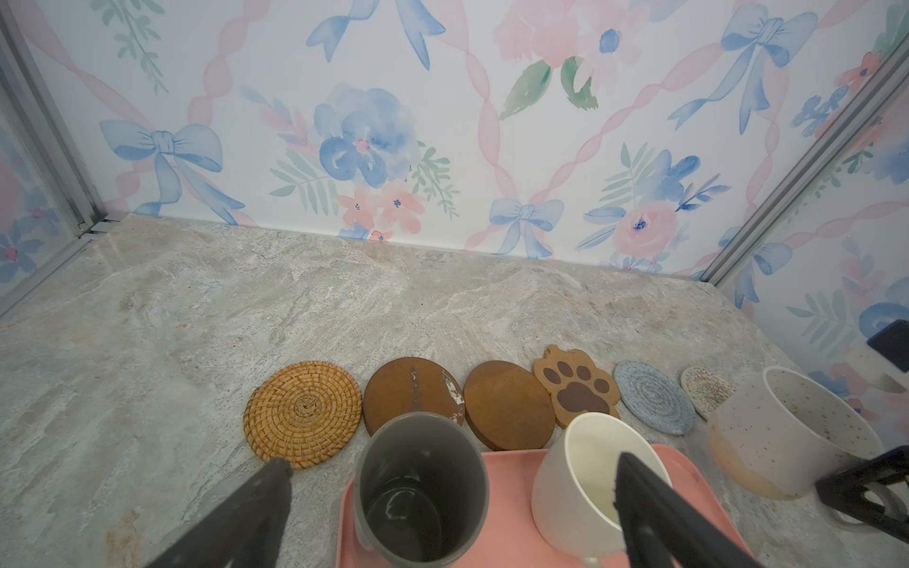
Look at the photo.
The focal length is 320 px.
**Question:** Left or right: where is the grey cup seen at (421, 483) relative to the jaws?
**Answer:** Easy: left.

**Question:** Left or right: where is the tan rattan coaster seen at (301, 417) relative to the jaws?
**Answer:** Easy: left.

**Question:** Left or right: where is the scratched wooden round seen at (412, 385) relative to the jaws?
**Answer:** Easy: left.

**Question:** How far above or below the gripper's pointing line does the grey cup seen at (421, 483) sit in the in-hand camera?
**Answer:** I'd say 175 mm down.

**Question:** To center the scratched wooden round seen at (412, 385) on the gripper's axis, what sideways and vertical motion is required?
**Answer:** To center the scratched wooden round seen at (412, 385) on the tool axis, the gripper moves 36 mm left and 160 mm down.

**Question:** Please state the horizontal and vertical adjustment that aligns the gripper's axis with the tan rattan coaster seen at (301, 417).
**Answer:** To center the tan rattan coaster seen at (301, 417) on the tool axis, the gripper moves 140 mm left and 155 mm down.

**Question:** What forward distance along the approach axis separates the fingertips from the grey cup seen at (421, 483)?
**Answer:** 116 mm in the pointing direction.

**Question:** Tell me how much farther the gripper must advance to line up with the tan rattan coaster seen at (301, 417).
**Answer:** The tan rattan coaster seen at (301, 417) is 169 mm ahead.

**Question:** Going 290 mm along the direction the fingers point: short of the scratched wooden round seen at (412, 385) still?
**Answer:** no

